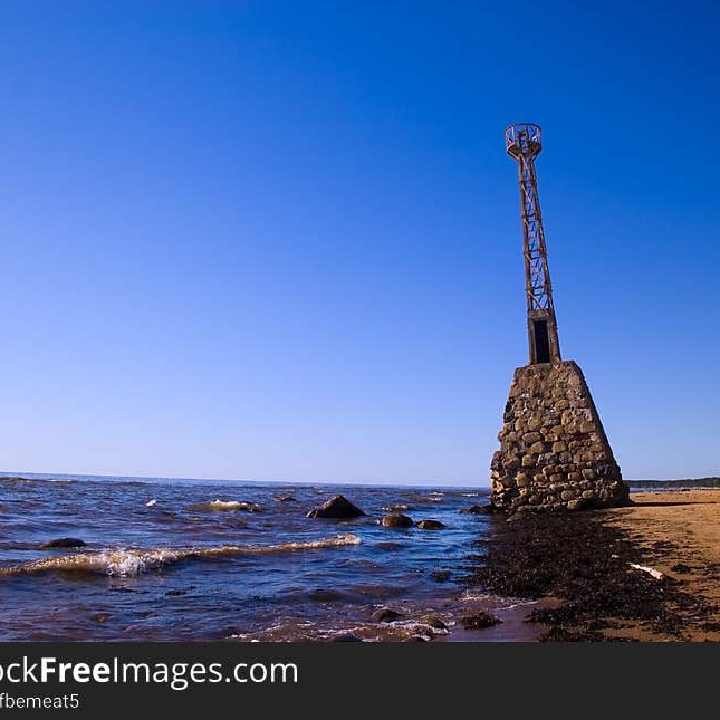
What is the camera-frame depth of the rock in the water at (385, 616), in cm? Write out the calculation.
Edge pixels: (371, 615), (403, 615)
Physical size across the view ≈ 37.7 cm
Size in pixels = 403 - 371 = 32 px
Focal length ≈ 540 px
Distance = focal length × physical size / size in pixels = 540 × 37.7 / 32 = 636.2 cm
